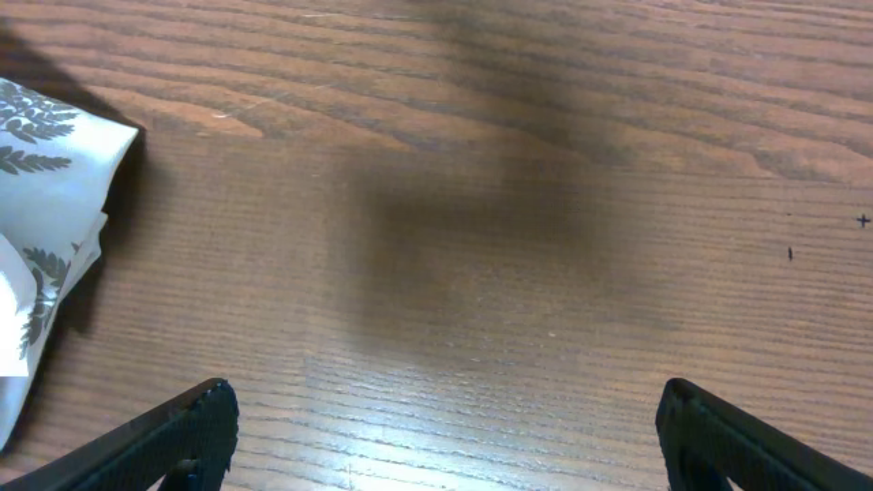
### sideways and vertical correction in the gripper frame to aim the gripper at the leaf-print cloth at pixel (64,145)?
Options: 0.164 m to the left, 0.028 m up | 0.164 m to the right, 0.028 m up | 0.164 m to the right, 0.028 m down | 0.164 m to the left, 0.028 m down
0.164 m to the left, 0.028 m up

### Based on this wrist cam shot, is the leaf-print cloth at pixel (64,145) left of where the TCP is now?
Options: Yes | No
Yes

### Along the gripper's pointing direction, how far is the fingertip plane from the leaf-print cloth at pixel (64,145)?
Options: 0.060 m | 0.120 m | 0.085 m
0.120 m

